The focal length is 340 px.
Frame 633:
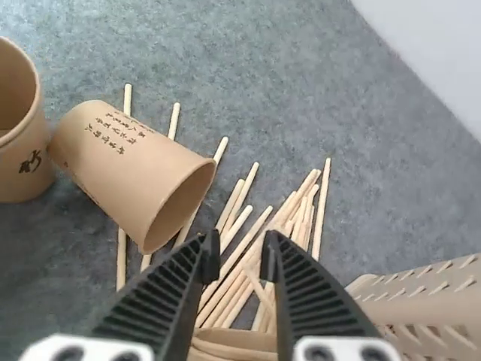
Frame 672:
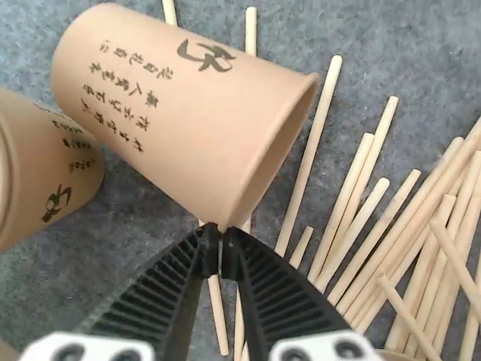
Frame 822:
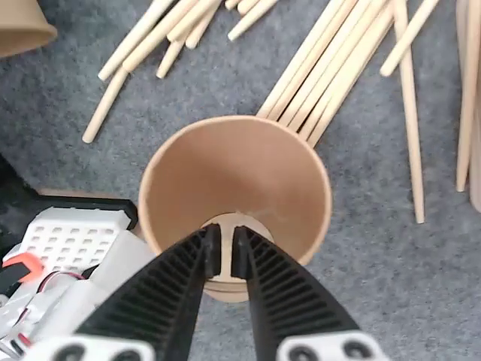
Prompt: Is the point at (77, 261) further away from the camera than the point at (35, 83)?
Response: yes

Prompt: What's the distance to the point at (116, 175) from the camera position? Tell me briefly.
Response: Looks like 8.3 in.

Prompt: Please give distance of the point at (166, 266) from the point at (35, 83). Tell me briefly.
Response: About 5.7 in apart.

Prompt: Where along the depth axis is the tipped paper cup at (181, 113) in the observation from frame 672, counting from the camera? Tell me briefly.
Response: 4.1 in.

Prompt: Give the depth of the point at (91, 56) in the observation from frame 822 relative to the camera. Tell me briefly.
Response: The depth is 7.0 in.

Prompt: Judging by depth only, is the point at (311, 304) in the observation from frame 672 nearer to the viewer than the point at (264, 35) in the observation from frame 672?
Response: yes

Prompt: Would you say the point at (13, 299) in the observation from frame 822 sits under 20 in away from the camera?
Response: yes

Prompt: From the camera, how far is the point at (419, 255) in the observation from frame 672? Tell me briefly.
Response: About 7.3 in from the camera.

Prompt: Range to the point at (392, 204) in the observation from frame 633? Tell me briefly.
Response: That's 12.7 in.

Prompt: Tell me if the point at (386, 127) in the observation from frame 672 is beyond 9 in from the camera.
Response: no

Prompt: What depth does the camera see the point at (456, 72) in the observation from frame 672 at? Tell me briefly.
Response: It's 7.0 in away.

